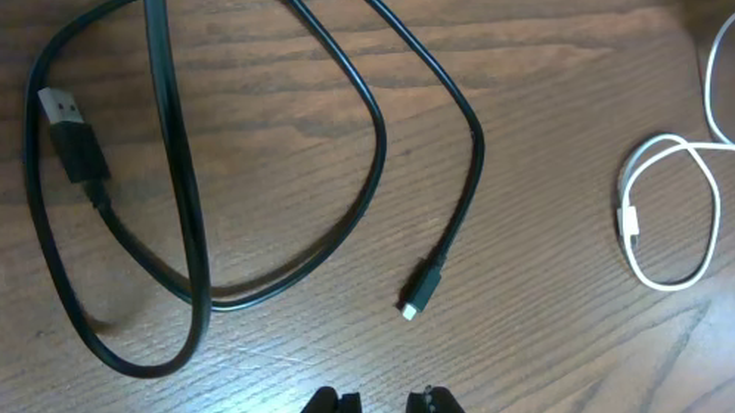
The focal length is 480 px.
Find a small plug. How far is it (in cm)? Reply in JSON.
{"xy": [411, 300], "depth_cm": 22.3}
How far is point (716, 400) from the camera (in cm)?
32.9
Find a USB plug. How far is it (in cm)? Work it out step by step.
Position in the image: (68, 127)
Edge pixels: (53, 89), (90, 179)
Span in the image = √((90 - 53)² + (179 - 89)²) = 97 px
Real span ≈ 3.3 cm
Distance from the camera = focal length × real span / span in the image = 480 × 3.3 / 97 = 16.3 cm
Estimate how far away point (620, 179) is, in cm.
29.4
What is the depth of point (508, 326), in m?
0.26
